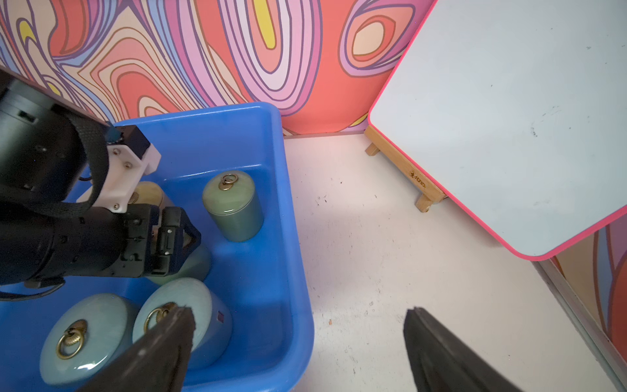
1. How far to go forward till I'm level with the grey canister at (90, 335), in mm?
About 73 millimetres.
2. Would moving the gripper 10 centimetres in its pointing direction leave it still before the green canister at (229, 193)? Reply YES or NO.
YES.
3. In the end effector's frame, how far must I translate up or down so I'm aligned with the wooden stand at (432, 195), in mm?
Down 75 millimetres.
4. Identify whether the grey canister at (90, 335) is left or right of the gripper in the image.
Left.
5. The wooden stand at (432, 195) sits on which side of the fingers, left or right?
Right.
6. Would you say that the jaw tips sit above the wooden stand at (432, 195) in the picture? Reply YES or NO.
NO.
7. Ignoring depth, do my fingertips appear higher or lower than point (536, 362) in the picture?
Higher.
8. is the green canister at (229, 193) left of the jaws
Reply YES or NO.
YES.
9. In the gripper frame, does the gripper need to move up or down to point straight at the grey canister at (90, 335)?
Down.
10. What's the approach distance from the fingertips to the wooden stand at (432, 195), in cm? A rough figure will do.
About 27 centimetres.
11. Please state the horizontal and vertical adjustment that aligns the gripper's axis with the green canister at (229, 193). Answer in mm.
Left 111 millimetres / down 55 millimetres.
